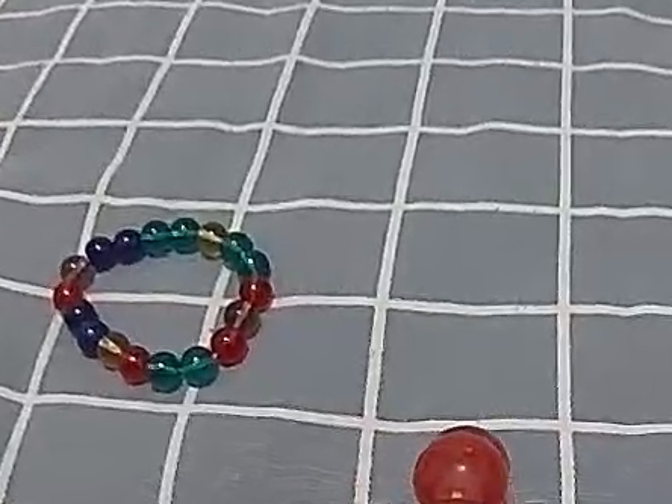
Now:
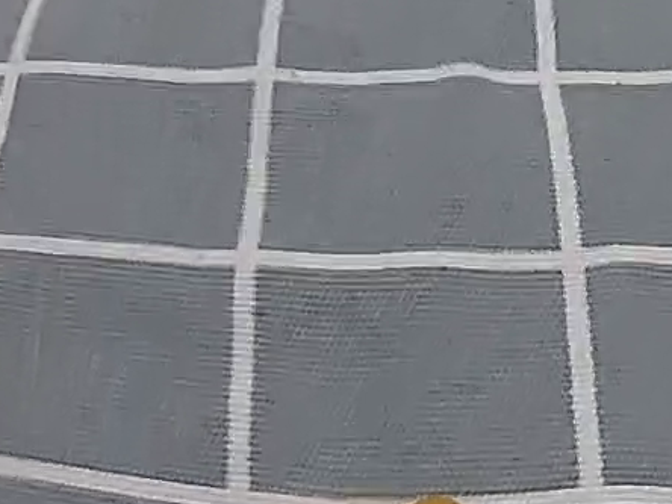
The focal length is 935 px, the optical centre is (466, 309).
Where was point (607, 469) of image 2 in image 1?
out of view
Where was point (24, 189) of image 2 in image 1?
out of view
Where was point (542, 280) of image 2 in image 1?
out of view
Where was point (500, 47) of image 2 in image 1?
out of view
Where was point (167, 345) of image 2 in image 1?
out of view
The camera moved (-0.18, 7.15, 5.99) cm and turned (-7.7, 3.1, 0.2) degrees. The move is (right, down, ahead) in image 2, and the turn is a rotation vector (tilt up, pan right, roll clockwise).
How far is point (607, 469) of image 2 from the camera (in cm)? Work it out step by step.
Same point in image 1: out of view, so can't triangulate
Estimated depth ≈ 12.7 cm
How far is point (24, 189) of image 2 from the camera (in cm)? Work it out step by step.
Same point in image 1: out of view, so can't triangulate
Estimated depth ≈ 14.6 cm
